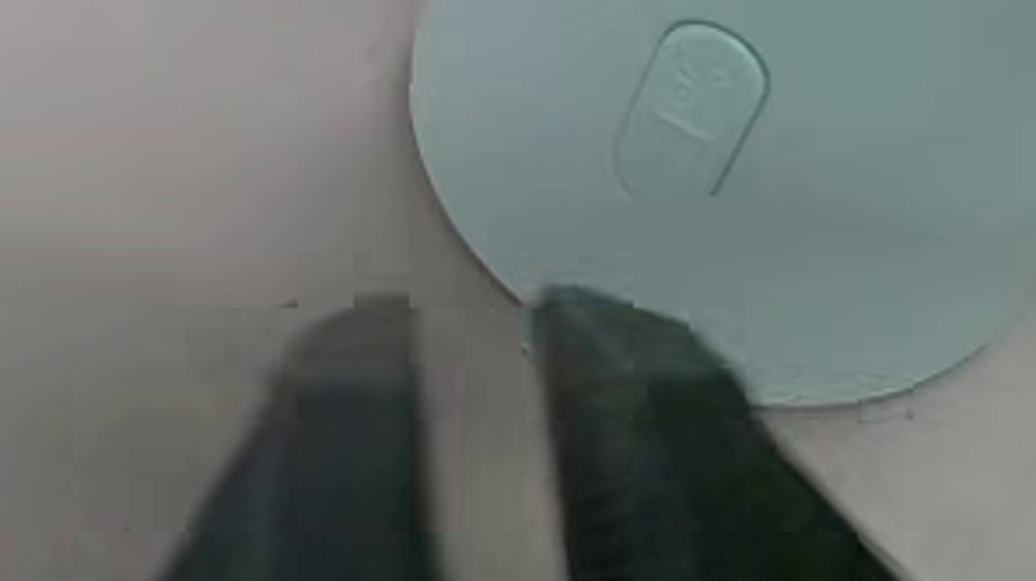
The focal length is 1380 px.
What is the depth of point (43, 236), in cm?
14.6
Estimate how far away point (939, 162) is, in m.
0.119
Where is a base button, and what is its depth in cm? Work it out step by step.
Location: (687, 110)
Opposite edges: (634, 92), (743, 142)
Apparent span = sqrt((743 - 634)^2 + (142 - 92)^2) = 120 px
Actual span: about 1.0 cm
Depth = focal length * actual span / apparent span = 1380 * 1.0 / 120 = 11.5 cm
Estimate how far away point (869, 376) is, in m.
0.138
